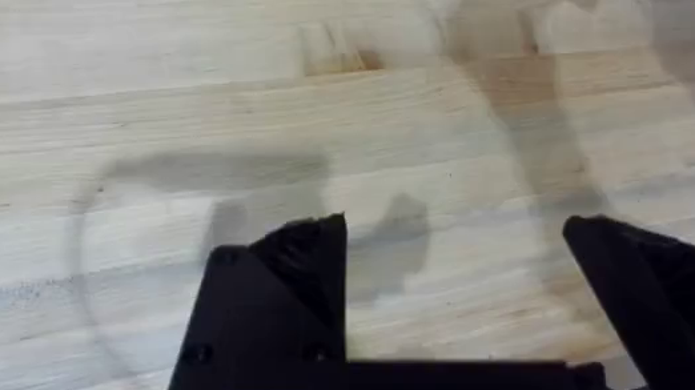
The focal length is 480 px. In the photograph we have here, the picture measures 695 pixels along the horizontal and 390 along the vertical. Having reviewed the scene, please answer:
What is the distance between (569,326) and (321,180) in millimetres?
295

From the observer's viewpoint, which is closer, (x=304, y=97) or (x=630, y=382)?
(x=304, y=97)

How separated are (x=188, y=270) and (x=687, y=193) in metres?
0.52

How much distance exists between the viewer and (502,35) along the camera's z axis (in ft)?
1.55

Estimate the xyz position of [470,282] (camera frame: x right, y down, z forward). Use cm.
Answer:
(11.8, 8.4, 46.7)

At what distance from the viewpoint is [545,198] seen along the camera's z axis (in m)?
0.48

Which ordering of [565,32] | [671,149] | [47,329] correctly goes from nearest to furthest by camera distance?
[47,329] → [565,32] → [671,149]

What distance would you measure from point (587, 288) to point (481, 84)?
0.24m

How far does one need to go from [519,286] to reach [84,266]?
15.43 inches

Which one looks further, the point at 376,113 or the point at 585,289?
the point at 585,289

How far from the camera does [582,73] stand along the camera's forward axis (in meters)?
0.49

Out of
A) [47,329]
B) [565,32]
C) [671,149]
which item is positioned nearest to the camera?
[47,329]

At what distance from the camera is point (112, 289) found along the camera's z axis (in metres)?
0.39

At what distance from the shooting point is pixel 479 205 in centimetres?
46.8

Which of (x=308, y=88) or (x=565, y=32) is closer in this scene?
(x=308, y=88)

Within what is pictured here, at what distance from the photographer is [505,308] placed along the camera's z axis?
47.6cm

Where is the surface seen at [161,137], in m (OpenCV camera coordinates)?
(-0.152, -0.047, 0.397)

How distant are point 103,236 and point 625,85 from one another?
0.52 meters

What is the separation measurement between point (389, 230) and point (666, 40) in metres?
0.37

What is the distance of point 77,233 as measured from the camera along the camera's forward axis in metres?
0.38

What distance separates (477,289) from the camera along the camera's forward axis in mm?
468

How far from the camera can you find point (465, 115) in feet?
1.52

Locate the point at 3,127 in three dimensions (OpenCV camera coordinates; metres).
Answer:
(-0.263, -0.052, 0.370)
